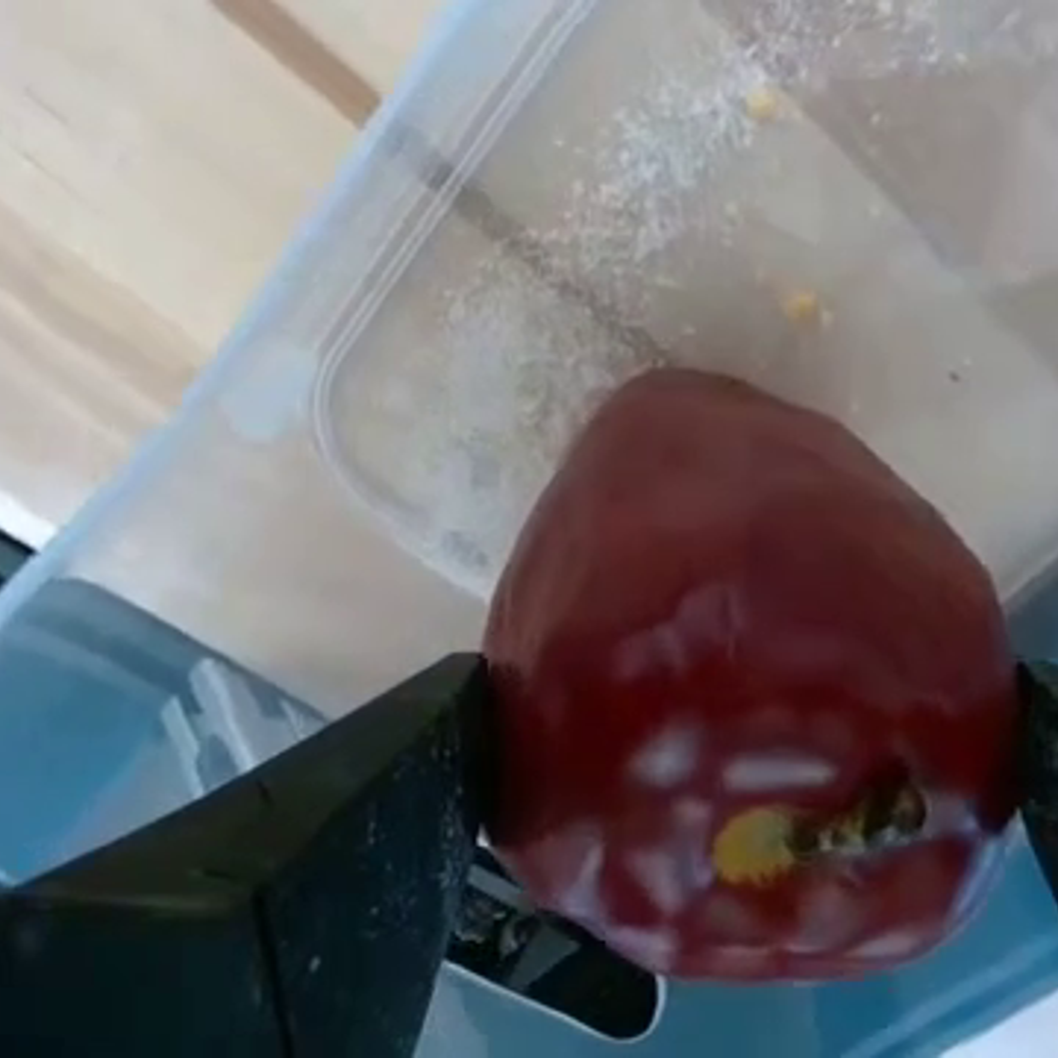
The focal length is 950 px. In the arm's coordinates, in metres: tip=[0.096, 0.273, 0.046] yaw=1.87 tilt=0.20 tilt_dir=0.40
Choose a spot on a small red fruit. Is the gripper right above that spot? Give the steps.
Small red fruit: at (747, 677)
Where the gripper would land: (760, 698)
Gap right in the picture ≈ -0.004 m
Gap up in the picture ≈ 0.018 m
Picture right, in the arm's axes = (cos(yaw), sin(yaw)) = (cos(1.87), sin(1.87)) = (-0.295, 0.956)
Picture up, in the arm's axes = (-sin(yaw), cos(yaw)) = (-0.956, -0.295)
Move = gap right * picture right + gap up * picture up = -0.004 * (-0.295, 0.956) + 0.018 * (-0.956, -0.295) = (-0.016, -0.009) m
Target = tip + move = (0.096, 0.273) + (-0.016, -0.009) = (0.080, 0.264) m
Length of the move = sqrt((-0.016)^2 + (-0.009)^2) = 0.018 m
Lined up (within 0.02 m)? 0.018 < 0.02, so yes
